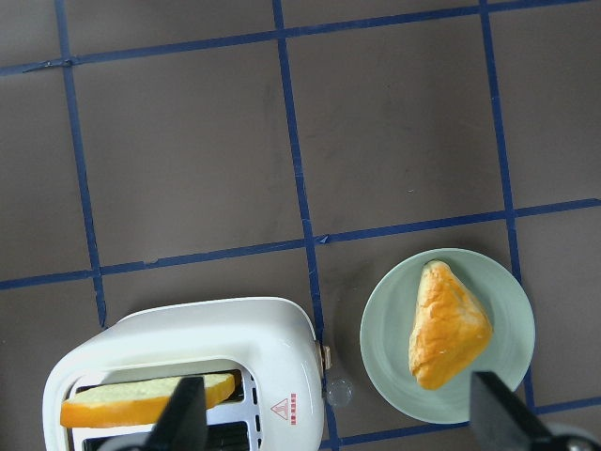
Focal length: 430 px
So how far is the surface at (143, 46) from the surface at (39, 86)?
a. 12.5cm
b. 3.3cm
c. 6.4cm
a. 12.5cm
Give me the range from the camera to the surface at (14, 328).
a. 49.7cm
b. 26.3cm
a. 49.7cm
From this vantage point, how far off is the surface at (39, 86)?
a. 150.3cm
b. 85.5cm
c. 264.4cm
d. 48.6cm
d. 48.6cm
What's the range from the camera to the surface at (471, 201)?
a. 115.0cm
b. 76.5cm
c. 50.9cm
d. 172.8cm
c. 50.9cm
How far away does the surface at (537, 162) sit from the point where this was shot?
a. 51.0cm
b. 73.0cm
a. 51.0cm
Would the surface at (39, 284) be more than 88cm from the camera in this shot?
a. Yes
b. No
b. No
